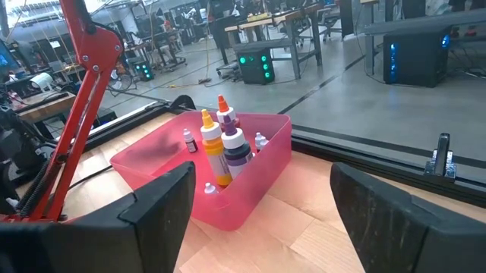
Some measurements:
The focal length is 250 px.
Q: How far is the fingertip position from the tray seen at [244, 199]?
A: ~20.6 centimeters
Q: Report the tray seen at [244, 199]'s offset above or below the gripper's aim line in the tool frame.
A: 12.4 centimeters down
